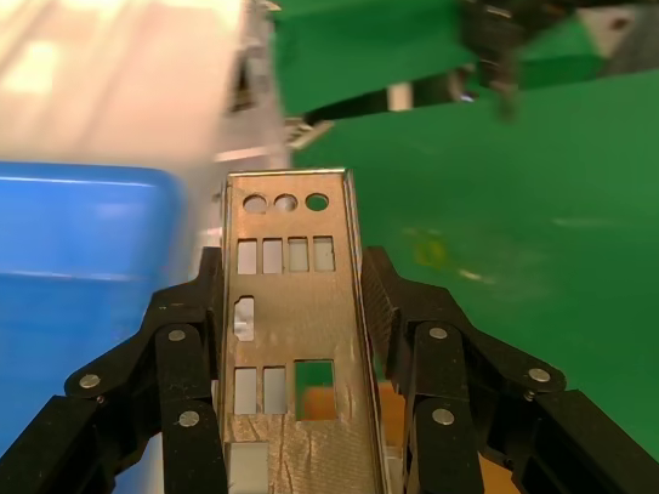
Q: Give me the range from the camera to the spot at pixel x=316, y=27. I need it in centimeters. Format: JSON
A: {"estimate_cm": 118.8}
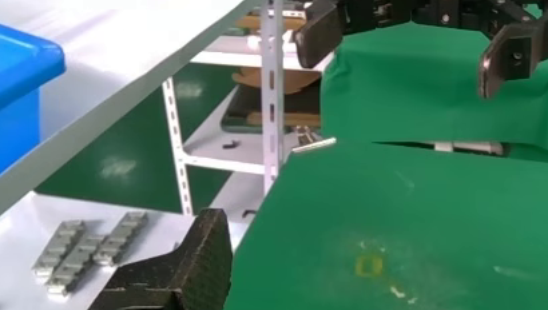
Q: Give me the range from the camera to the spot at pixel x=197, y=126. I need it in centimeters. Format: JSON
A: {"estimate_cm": 272.9}
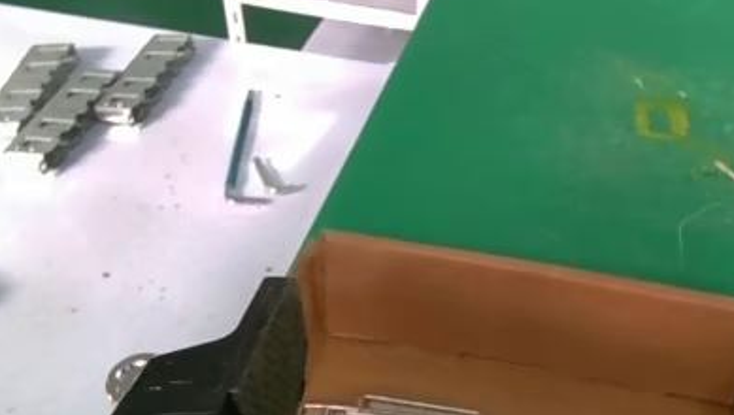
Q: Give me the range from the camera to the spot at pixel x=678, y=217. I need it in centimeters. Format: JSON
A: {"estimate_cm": 39.6}
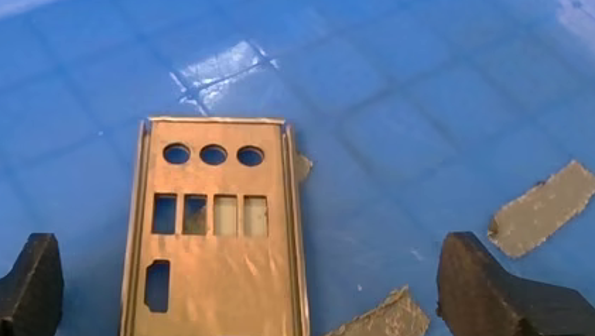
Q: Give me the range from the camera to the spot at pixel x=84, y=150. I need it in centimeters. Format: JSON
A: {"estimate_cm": 23.8}
